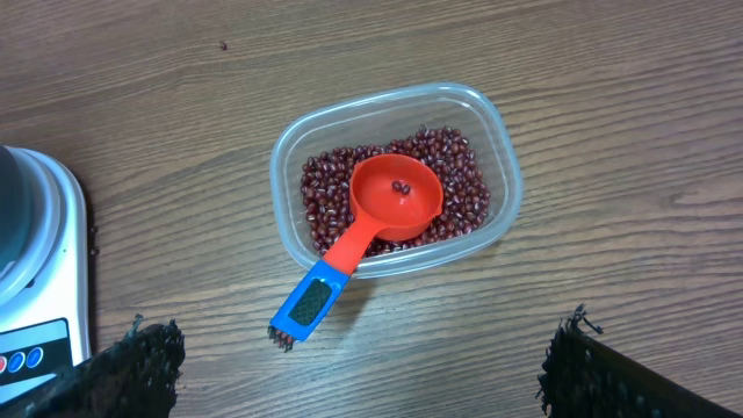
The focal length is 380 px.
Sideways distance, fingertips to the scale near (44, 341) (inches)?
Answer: 9.8 left
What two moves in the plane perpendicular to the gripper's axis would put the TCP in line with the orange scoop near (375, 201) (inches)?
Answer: 0.2 right and 1.6 down
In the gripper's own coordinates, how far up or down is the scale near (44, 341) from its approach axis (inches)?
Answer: 5.6 down
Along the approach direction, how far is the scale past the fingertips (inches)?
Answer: 5.7
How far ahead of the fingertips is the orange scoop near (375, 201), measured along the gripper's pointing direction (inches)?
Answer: 7.3
